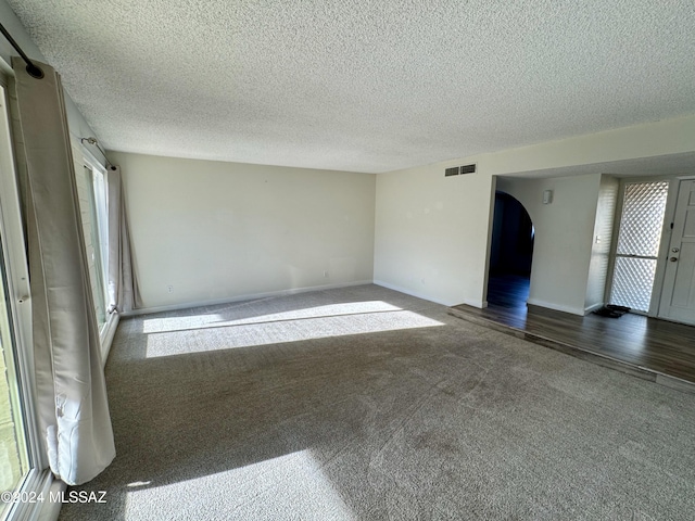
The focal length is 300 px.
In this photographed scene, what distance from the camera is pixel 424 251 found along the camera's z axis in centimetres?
554

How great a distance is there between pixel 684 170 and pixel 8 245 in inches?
245

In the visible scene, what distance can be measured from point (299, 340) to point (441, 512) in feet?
7.88

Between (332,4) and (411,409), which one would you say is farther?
(411,409)

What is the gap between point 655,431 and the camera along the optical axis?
6.85 feet

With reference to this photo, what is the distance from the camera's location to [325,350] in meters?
3.38

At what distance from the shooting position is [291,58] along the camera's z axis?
1787mm

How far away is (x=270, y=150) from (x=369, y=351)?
9.59 ft

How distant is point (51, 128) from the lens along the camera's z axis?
4.65 feet

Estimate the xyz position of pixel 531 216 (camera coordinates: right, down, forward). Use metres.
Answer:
(2.95, -0.70, 4.86)

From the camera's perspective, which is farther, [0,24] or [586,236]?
[586,236]

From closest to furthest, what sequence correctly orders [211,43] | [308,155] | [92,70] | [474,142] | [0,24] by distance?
[0,24] < [211,43] < [92,70] < [474,142] < [308,155]

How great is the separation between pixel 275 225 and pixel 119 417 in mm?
3775

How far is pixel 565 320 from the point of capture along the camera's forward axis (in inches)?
162

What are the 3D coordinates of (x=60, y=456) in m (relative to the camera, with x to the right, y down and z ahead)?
(-1.45, 0.99, 1.53)

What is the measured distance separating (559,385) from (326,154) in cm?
383

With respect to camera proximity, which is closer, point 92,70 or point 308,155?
point 92,70

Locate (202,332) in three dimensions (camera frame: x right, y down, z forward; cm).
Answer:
(-185, 92, 387)

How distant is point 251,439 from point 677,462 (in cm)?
263

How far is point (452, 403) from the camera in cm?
241

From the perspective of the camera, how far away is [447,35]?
154 cm

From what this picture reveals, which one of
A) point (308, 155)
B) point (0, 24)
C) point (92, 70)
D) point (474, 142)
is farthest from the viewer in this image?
point (308, 155)

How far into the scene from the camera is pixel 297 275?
19.4 feet
